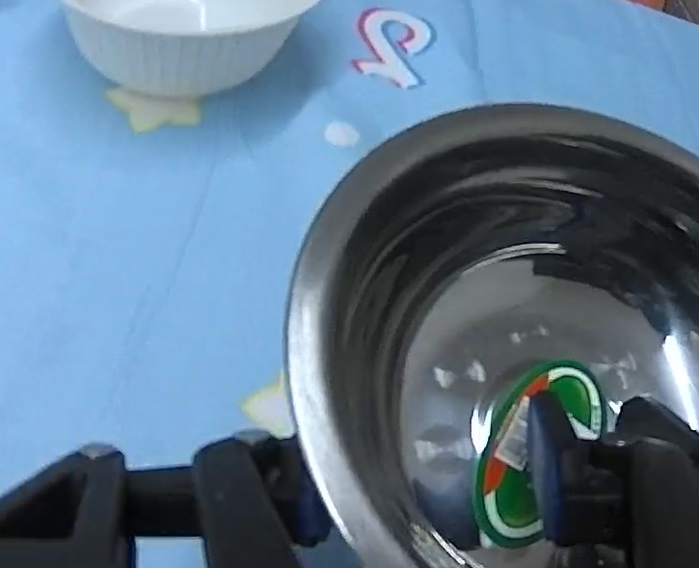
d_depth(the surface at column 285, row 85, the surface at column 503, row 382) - 4.5 inches
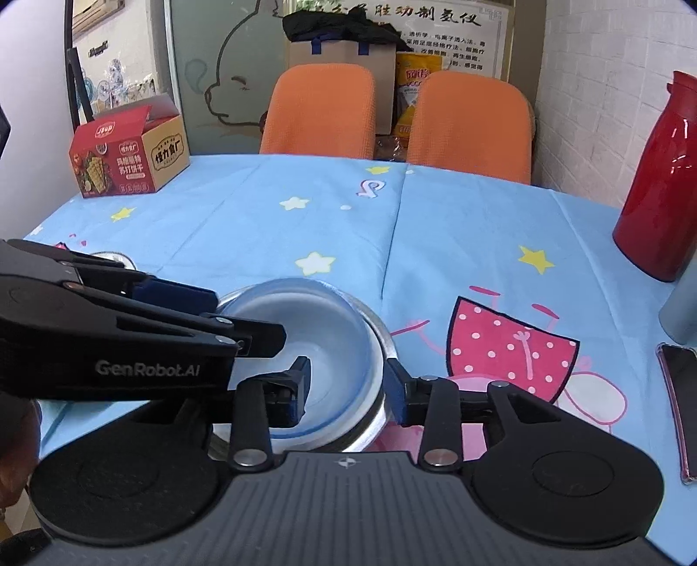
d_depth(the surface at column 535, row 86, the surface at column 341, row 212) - 24.1 inches
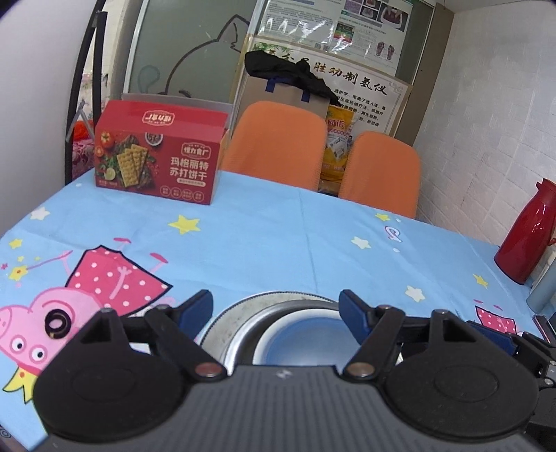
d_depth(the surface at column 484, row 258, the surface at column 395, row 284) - 7.6 inches
